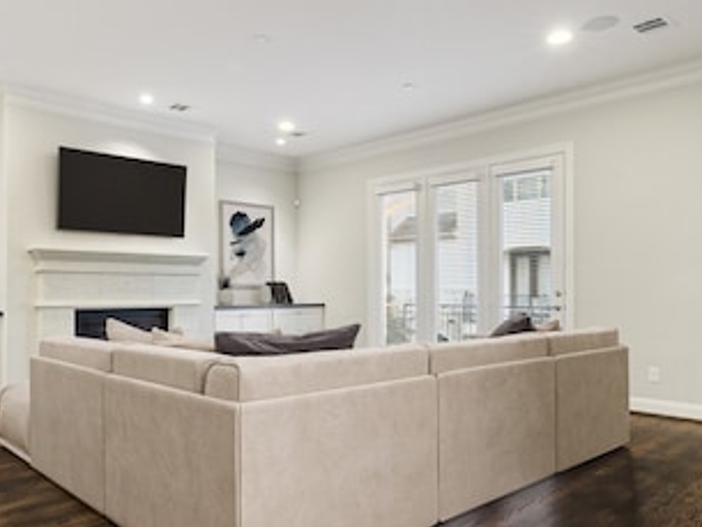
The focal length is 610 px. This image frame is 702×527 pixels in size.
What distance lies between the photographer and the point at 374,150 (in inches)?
292

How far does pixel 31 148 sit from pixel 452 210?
13.7ft

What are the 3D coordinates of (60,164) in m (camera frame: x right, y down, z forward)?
(-2.67, -0.89, 5.41)

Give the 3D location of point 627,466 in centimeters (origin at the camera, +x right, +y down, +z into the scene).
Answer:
(160, 120, 365)

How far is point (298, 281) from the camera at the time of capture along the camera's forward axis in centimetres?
822

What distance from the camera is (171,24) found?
4.10 m

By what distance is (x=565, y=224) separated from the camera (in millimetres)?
5729

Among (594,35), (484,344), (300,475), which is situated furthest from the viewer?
(594,35)

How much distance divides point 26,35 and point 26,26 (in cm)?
16

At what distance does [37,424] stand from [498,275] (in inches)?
175

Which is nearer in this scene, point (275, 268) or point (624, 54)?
point (624, 54)

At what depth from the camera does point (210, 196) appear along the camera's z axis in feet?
21.7

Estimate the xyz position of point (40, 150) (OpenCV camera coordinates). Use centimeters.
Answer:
(-283, -101, 535)

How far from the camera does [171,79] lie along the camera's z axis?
5107 millimetres

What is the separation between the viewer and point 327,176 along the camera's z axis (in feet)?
26.1

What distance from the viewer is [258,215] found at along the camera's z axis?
7790mm

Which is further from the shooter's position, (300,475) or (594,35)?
(594,35)

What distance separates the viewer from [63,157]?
541cm

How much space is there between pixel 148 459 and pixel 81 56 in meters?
3.50

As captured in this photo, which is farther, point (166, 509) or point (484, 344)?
point (484, 344)

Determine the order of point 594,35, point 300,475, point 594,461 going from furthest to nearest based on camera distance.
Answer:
point 594,35, point 594,461, point 300,475

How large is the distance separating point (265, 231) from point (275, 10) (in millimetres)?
4107

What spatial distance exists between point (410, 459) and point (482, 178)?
14.2 ft
